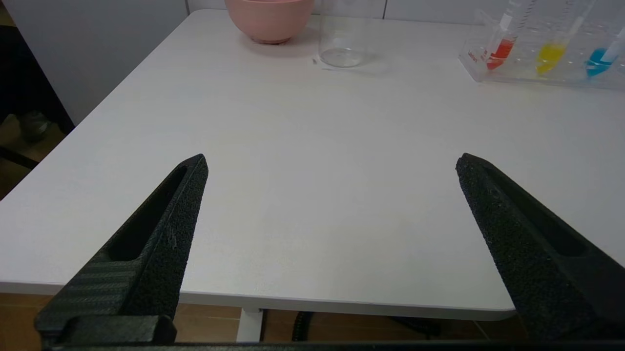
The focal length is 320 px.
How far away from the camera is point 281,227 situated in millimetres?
259

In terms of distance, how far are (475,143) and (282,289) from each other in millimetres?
266

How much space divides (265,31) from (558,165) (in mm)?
421

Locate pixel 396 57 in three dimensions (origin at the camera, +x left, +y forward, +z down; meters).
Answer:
(-0.136, 0.491, -0.181)

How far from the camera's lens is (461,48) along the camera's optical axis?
521mm

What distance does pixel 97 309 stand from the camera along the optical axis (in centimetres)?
6.1

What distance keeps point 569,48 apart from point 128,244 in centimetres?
60.0

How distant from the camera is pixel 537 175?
31.6 cm

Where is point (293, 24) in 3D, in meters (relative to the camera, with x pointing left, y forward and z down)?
(0.025, 0.481, -0.228)

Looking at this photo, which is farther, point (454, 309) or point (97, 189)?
point (97, 189)

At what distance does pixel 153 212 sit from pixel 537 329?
103 millimetres

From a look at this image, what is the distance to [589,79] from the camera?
0.451 metres

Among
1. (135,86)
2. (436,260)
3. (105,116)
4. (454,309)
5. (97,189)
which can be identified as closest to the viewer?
(454,309)

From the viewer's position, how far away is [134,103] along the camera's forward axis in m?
0.381

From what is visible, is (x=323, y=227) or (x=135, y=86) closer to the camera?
(x=323, y=227)

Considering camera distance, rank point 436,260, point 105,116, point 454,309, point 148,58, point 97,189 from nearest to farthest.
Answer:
point 454,309
point 436,260
point 97,189
point 105,116
point 148,58

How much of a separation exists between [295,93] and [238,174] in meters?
0.157

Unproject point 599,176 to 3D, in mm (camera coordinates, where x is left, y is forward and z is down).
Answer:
(-295, 317, 4)

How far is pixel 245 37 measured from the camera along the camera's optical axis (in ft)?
1.742

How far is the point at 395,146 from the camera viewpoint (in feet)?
1.112

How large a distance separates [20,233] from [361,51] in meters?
0.444

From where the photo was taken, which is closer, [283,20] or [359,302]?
[359,302]

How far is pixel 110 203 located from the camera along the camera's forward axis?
0.272 meters
